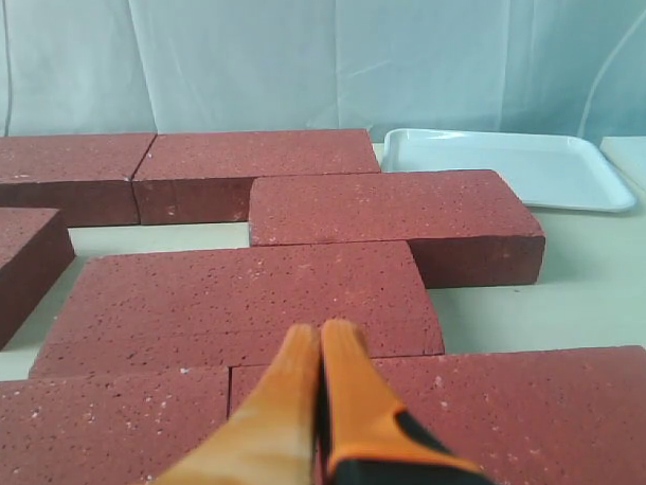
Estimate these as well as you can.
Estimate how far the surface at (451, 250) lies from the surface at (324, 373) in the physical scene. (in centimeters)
33.2 centimetres
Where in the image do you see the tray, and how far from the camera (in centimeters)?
(507, 166), 63.0 centimetres
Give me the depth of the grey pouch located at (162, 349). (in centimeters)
no grey pouch in view
